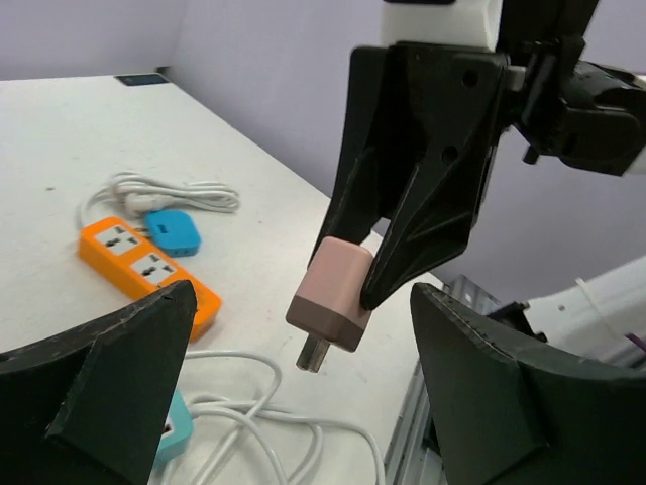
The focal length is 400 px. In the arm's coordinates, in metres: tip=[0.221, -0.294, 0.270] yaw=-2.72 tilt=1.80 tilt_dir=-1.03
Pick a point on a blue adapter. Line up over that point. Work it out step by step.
Blue adapter: pixel (172, 230)
Going straight down, the gripper lands: below the picture
Offset right in the picture ≈ -0.080 m
Offset up in the picture ≈ 0.287 m
Picture right, in the arm's axes = (cos(yaw), sin(yaw)) = (cos(-2.72), sin(-2.72)) = (-0.912, -0.409)
Picture up, in the arm's axes = (-sin(yaw), cos(yaw)) = (0.409, -0.912)
Move = offset right × picture right + offset up × picture up = -0.080 × (-0.912, -0.409) + 0.287 × (0.409, -0.912) = (0.190, -0.229) m
New position = tip + move = (0.221, -0.294) + (0.190, -0.229) = (0.411, -0.523) m
Length of the move = √(0.190² + (-0.229)²) = 0.298 m
Lined up already (within 0.02 m)? 0.298 ≥ 0.02, so no
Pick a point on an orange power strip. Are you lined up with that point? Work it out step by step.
Orange power strip: pixel (141, 265)
Going straight down, the gripper lands: below the picture
Offset right in the picture ≈ -0.089 m
Offset up in the picture ≈ 0.203 m
Picture right, in the arm's axes = (cos(yaw), sin(yaw)) = (cos(-2.72), sin(-2.72)) = (-0.912, -0.409)
Picture up, in the arm's axes = (-sin(yaw), cos(yaw)) = (0.409, -0.912)
Move = offset right × picture right + offset up × picture up = -0.089 × (-0.912, -0.409) + 0.203 × (0.409, -0.912) = (0.164, -0.149) m
New position = tip + move = (0.221, -0.294) + (0.164, -0.149) = (0.385, -0.443) m
Length of the move = √(0.164² + (-0.149)²) = 0.222 m
Lined up (within 0.02 m)? 0.222 ≥ 0.02, so no
